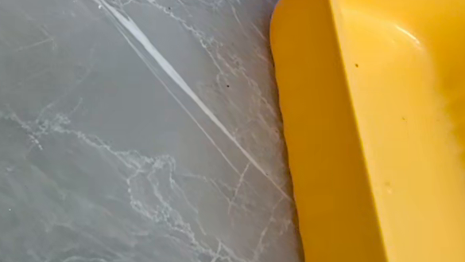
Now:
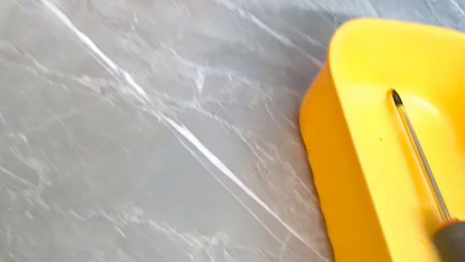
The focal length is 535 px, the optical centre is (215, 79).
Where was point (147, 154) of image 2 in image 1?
[80, 48]
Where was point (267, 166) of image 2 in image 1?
[229, 80]
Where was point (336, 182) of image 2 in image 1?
[313, 108]
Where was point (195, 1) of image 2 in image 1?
out of view
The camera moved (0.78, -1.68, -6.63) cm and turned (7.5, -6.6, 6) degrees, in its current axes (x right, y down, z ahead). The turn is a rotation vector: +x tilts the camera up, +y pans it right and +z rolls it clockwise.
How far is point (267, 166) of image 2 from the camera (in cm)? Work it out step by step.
In image 1: (229, 80)
Lens distortion: small, but non-square pixels can throw off triangulation
Depth ≈ 33.7 cm
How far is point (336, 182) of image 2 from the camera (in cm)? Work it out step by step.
In image 1: (313, 108)
Lens distortion: small, but non-square pixels can throw off triangulation
Depth ≈ 30.7 cm
